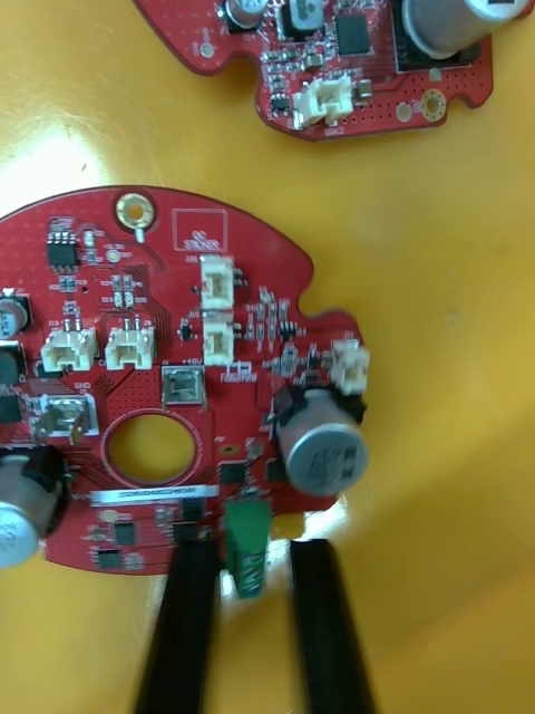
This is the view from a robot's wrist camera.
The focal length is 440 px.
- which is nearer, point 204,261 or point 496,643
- The nearer one is point 204,261.
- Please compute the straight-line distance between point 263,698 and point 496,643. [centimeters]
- Best guess: 6.9 centimeters.
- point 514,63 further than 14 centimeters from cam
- no
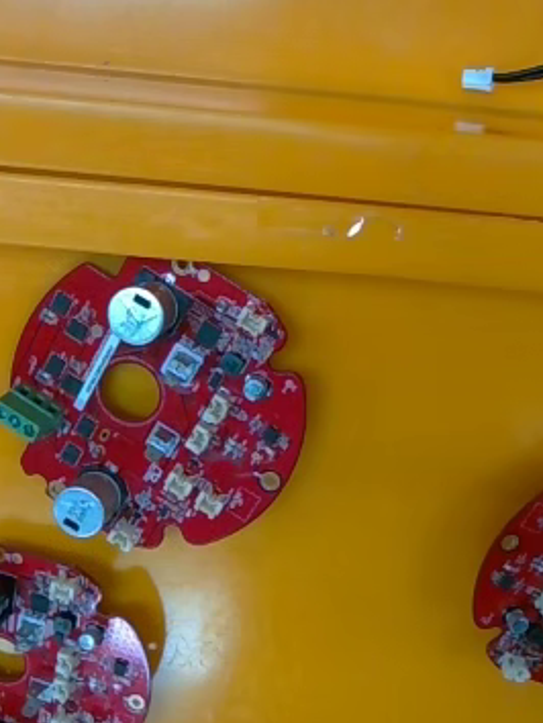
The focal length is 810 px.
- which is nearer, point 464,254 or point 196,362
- The nearer one is point 464,254.
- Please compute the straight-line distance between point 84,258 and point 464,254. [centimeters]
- Best guess: 11.7 centimeters.
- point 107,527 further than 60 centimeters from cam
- no
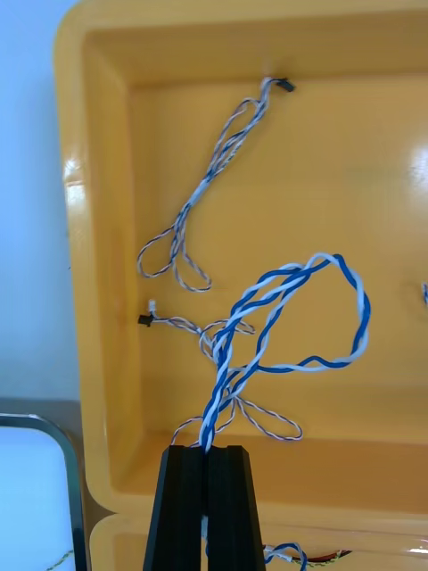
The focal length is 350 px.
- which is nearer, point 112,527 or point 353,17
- The nearer one is point 353,17.
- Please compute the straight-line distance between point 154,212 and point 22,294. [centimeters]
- Best guess: 13.1 centimeters.
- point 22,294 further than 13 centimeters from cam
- yes
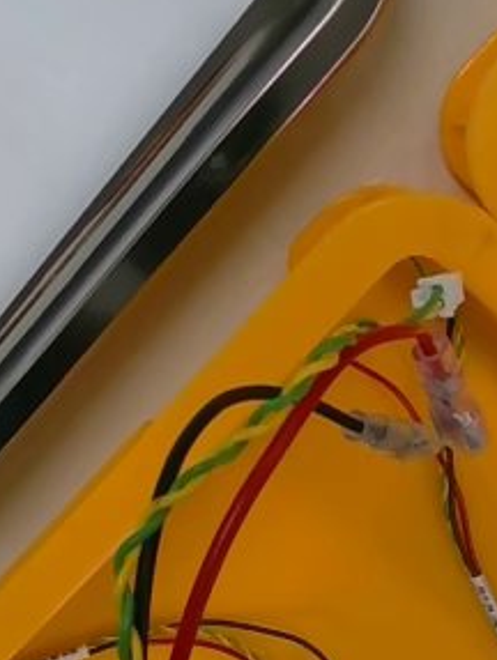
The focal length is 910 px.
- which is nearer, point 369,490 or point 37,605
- The nearer one is point 37,605.
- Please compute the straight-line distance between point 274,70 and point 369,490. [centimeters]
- Best guess: 13.8 centimeters.
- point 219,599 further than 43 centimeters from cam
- no
